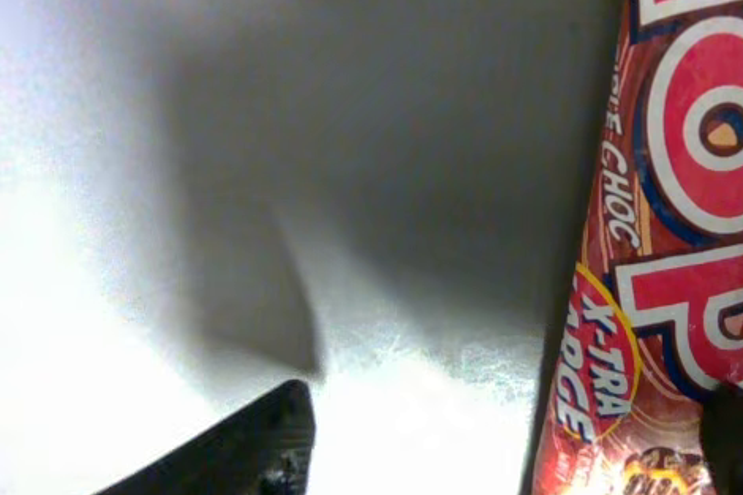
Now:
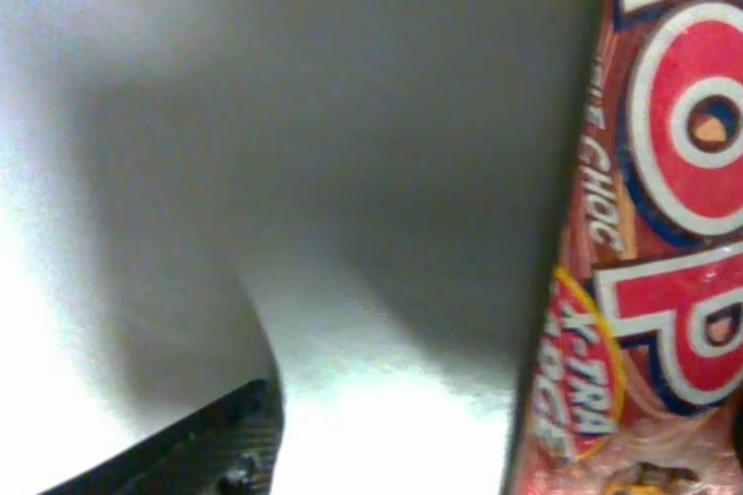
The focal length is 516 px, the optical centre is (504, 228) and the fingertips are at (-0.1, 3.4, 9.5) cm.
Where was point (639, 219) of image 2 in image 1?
[654, 217]
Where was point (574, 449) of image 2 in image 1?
[594, 431]
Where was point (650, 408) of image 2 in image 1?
[668, 393]
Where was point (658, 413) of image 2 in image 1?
[676, 398]
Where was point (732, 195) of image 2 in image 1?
out of view
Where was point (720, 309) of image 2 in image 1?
[735, 303]
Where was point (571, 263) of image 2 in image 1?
[590, 259]
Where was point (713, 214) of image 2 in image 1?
[726, 214]
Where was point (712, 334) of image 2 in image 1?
[727, 327]
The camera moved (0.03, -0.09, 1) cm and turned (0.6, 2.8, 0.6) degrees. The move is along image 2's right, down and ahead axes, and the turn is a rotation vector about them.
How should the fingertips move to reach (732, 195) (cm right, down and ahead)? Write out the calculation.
In image 1: out of view, so can't triangulate
Depth by eye ≈ 7.7 cm
Right of the camera = (x - centre x) * depth / focal length = (732 - 504) * 7.7 / 516 = 3.4 cm
Down from the camera = (y - centre y) * depth / focal length = (195 - 228) * 7.7 / 516 = -0.5 cm
From the fingertips = (right, down, depth) - fingertips = (3.4, -0.5, 7.7) - (-0.1, 3.4, 9.5) = (3.5, -3.9, -1.8) cm
If I closed now, would that point be between the fingertips? no
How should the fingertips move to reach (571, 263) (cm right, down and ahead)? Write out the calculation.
In image 1: (590, 259)
Lens distortion: small, but the parallax is too slight for a reliable depth
Depth by eye ≈ 8.2 cm
Right of the camera = (x - centre x) * depth / focal length = (571 - 504) * 8.2 / 516 = 1.1 cm
Down from the camera = (y - centre y) * depth / focal length = (263 - 228) * 8.2 / 516 = 0.6 cm
From the fingertips = (right, down, depth) - fingertips = (1.1, 0.6, 8.2) - (-0.1, 3.4, 9.5) = (1.2, -2.8, -1.3) cm
If I closed now, would that point be between the fingertips? no
